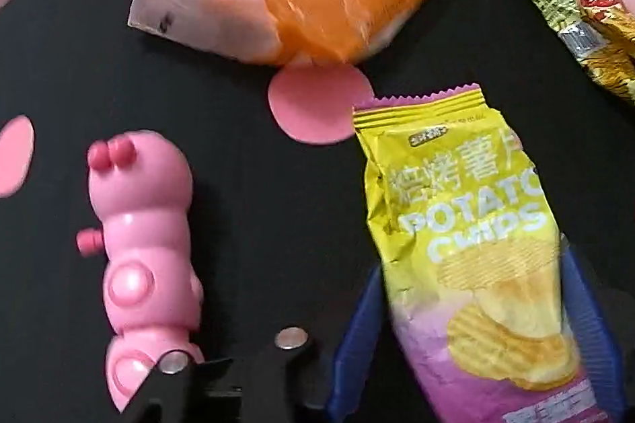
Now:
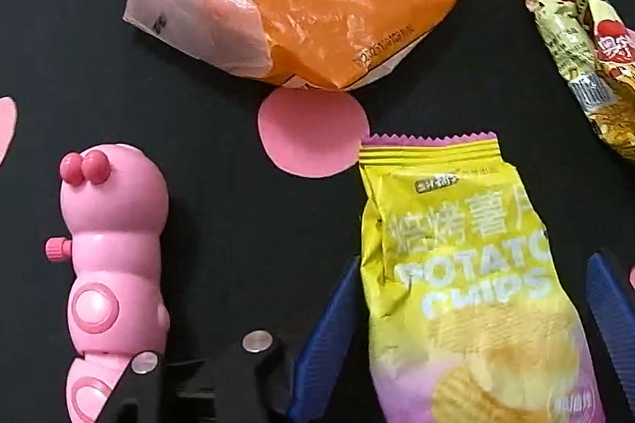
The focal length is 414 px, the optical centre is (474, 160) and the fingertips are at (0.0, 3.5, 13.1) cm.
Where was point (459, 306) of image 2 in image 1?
[463, 248]
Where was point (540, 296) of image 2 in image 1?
[537, 229]
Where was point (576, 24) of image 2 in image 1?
out of view
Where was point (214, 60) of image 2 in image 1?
[223, 49]
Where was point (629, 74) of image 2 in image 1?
[613, 16]
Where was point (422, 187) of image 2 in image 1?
[415, 141]
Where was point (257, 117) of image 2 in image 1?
[267, 96]
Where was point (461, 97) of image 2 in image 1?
[457, 56]
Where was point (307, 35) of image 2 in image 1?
[307, 16]
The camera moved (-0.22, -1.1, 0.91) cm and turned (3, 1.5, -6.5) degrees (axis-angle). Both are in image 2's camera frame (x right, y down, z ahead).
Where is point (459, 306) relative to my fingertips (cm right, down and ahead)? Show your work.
Same point in image 1: (463, 248)
Lens distortion: too large to triangulate
Depth by eye ≈ 10.5 cm
Right of the camera ≈ -0.4 cm
Down from the camera ≈ 3.9 cm
Offset = (right, down, depth) − fingertips = (-0.4, 3.9, 10.5) − (0.0, 3.5, 13.1) = (-0.4, 0.4, -2.6) cm
Would closing now pinch that exact spot? maybe
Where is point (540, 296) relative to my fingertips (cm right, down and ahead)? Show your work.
Same point in image 1: (537, 229)
Lens distortion: too large to triangulate
Depth by eye ≈ 11.2 cm
Right of the camera ≈ 1.9 cm
Down from the camera ≈ 3.9 cm
Offset = (right, down, depth) − fingertips = (1.9, 3.9, 11.2) − (0.0, 3.5, 13.1) = (1.9, 0.4, -1.9) cm
Would closing now pinch that exact spot? yes
